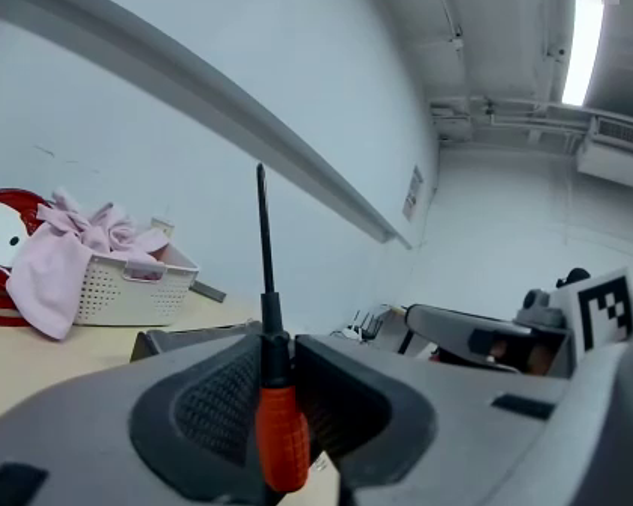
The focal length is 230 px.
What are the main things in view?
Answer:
Gripper, screwdriver, basket, pink cloth, table, wall, ceiling light
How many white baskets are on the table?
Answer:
One
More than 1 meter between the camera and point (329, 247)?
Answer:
yep
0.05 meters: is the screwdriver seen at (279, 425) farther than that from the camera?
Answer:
yep
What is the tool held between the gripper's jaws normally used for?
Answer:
It is used for turning screws to tighten or loosen them.
